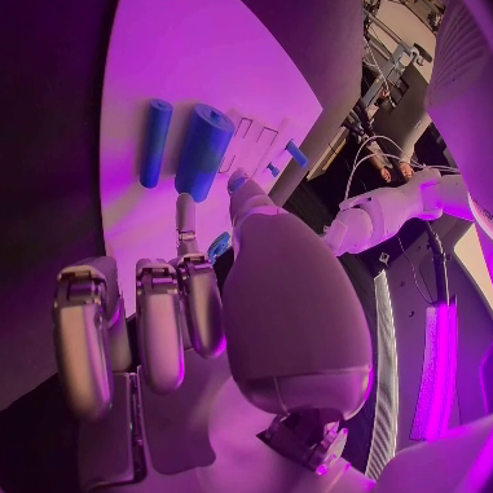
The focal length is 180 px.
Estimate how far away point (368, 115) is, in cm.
49.5
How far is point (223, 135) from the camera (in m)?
0.109
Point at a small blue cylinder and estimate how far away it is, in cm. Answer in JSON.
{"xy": [159, 113], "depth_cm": 8.3}
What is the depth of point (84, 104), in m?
0.063
